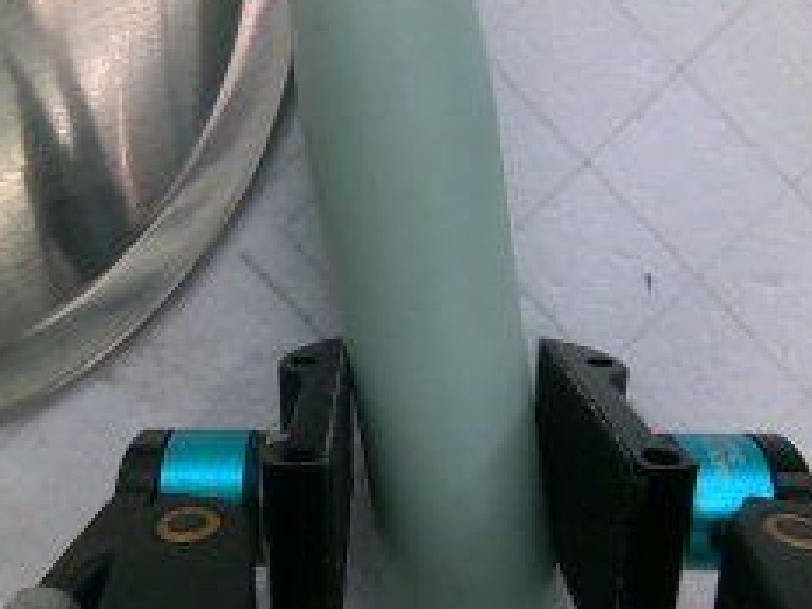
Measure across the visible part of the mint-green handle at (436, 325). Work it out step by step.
Physical size ≈ 1.9 cm
Edges: (348, 338), (514, 314)
Size in the image = sqrt((514 - 348)^2 + (338 - 314)^2) = 168 px
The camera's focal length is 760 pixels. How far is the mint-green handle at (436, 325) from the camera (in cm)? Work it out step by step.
Distance = focal length * physical size / size in the image = 760 * 1.9 / 168 = 8.6 cm
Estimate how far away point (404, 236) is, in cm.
9.4
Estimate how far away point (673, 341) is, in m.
0.112
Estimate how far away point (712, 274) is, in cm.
11.2
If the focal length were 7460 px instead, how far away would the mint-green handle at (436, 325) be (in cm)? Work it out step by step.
Distance = focal length * physical size / size in the image = 7460 * 1.9 / 168 = 84.4 cm
